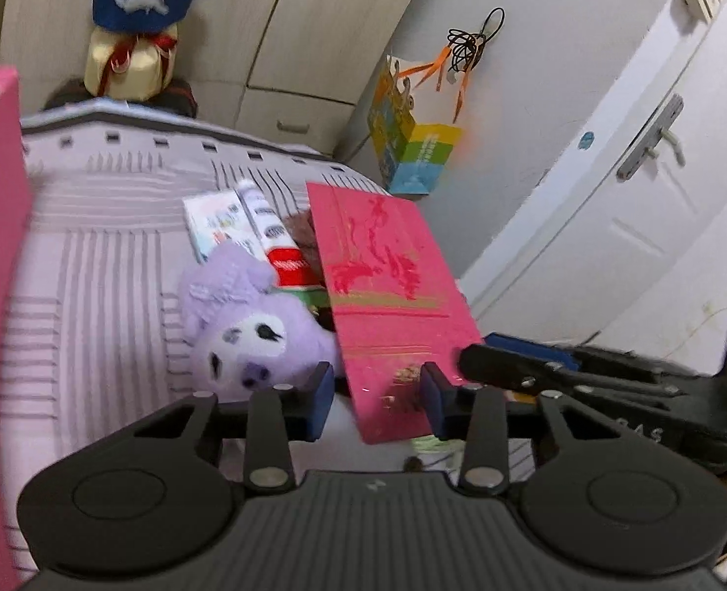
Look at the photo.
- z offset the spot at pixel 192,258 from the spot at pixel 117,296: 4.5 cm
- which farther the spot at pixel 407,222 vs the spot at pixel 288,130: The spot at pixel 288,130
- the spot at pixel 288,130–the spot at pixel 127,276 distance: 93.3 cm
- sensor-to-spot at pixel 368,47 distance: 86.1 cm
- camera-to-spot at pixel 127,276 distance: 20.8 cm
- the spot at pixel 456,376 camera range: 17.4 cm
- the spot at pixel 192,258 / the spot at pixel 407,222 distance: 15.2 cm
